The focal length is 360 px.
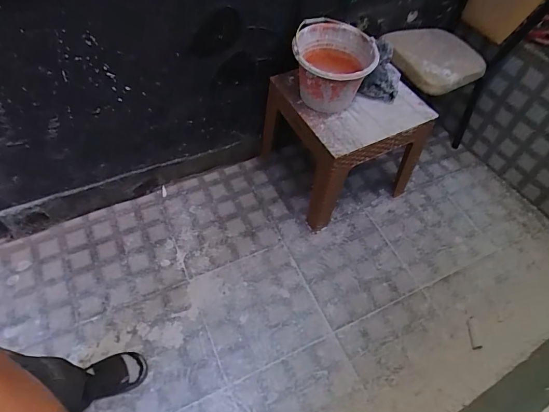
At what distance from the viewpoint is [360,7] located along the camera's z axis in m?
1.12

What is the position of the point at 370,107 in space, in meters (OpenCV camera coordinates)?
(0.321, -0.330, 1.212)

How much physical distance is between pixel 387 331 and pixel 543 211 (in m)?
0.82

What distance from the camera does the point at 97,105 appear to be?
1.09 meters

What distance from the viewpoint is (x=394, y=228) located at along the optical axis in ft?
4.71

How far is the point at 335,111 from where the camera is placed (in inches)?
45.40

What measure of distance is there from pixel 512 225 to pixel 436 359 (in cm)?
64.5

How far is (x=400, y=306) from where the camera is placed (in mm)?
1284

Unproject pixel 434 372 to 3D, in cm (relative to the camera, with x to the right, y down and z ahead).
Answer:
(51.7, 53.9, 116.8)

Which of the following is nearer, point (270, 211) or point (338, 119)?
point (338, 119)

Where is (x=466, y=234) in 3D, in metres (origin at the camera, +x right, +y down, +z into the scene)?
(0.755, 0.111, 1.423)

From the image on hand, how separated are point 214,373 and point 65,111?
3.050 ft

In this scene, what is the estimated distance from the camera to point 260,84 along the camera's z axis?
50.75 inches

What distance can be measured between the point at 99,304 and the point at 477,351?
128.8cm

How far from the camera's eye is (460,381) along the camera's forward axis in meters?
1.15

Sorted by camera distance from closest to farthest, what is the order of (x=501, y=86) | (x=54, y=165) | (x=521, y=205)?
(x=54, y=165)
(x=501, y=86)
(x=521, y=205)

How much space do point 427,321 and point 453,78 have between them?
82.5 cm

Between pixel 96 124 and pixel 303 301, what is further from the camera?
pixel 303 301

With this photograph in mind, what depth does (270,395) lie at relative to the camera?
1137mm

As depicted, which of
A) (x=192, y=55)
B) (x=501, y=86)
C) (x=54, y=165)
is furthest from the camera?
(x=501, y=86)

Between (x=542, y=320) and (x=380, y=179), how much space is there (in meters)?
0.77

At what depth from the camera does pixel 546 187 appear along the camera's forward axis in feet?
4.62

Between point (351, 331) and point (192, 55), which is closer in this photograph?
point (192, 55)
